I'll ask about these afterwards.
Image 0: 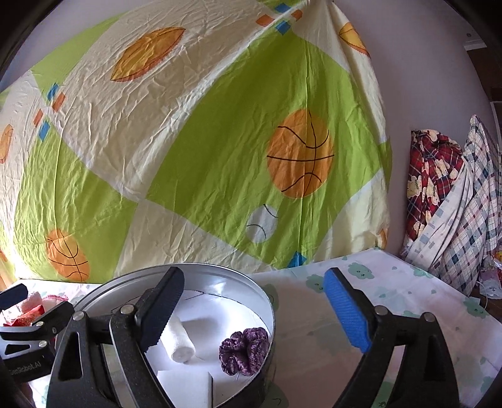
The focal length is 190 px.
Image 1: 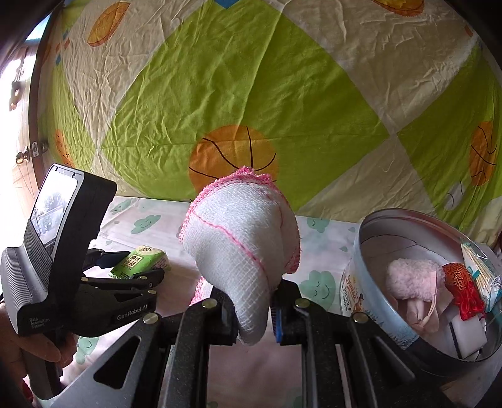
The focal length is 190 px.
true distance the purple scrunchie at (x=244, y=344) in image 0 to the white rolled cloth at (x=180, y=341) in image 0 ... 7.3 cm.
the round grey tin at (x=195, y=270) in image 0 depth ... 29.2 cm.
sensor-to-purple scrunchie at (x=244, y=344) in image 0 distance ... 16.1 cm.
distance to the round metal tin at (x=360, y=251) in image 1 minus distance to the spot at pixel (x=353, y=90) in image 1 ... -4.0 cm.
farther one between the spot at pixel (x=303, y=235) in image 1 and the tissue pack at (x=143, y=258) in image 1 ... The spot at pixel (x=303, y=235) in image 1.
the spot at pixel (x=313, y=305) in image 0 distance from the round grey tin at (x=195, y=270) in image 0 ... 19.3 cm.
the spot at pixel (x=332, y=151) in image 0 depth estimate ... 33.5 cm.
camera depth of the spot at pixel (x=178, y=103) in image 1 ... 24.1 cm.
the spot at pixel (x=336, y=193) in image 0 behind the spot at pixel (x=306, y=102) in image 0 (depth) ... 5.3 cm.
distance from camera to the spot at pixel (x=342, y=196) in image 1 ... 30.9 cm.
